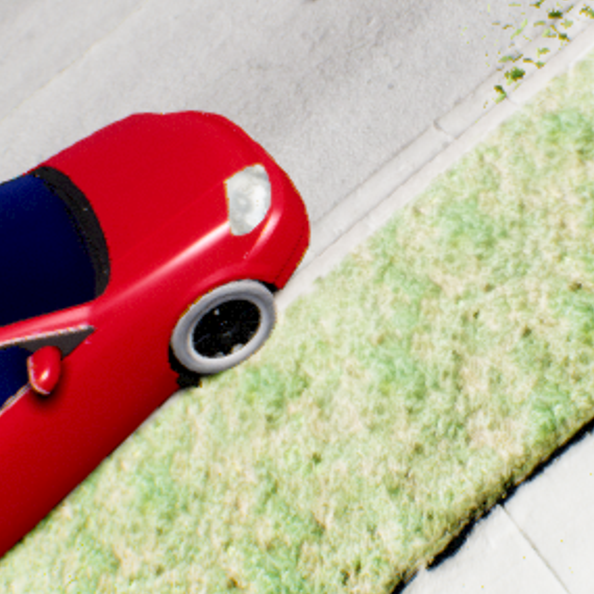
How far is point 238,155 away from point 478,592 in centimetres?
298

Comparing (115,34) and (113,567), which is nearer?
(113,567)

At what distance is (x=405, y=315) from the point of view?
14.0ft

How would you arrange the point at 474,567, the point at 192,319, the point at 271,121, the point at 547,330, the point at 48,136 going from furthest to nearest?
the point at 48,136
the point at 271,121
the point at 192,319
the point at 547,330
the point at 474,567

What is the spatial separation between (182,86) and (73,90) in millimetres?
1499

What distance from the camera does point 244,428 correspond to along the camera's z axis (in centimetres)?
452

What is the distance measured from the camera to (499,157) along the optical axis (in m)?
4.38

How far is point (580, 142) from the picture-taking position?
4111mm

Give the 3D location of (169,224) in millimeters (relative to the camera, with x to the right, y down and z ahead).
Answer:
(-730, -455, 4199)

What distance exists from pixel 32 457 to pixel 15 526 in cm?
62

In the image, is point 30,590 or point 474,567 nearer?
point 474,567

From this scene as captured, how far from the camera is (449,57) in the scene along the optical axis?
16.8 ft

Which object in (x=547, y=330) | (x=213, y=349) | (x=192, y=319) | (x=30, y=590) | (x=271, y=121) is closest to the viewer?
(x=547, y=330)

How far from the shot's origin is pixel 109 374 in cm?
419

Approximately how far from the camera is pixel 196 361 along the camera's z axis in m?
4.49

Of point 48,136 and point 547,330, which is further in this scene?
point 48,136

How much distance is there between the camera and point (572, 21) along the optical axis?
4.65m

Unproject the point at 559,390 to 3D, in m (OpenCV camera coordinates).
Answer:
(1.48, 0.52, 3.58)

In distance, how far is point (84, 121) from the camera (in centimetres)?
707

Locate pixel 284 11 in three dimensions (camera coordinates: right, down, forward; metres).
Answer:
(-0.09, -2.74, 6.32)

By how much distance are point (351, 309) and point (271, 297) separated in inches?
20.8

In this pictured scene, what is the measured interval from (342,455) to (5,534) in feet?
7.11

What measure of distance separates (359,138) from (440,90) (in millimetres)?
742
